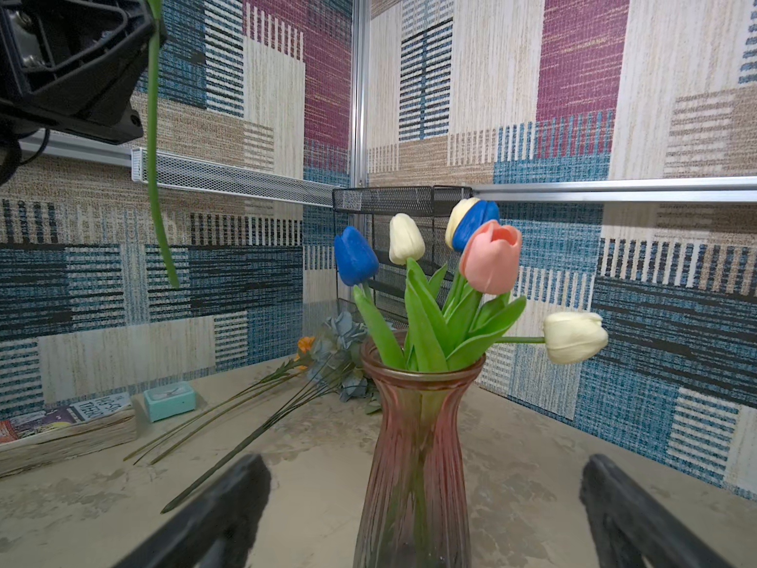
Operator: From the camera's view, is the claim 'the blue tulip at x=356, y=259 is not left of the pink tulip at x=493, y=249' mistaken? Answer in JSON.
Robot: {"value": "yes"}
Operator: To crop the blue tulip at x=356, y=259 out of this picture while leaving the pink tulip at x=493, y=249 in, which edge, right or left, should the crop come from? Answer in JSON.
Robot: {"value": "left"}
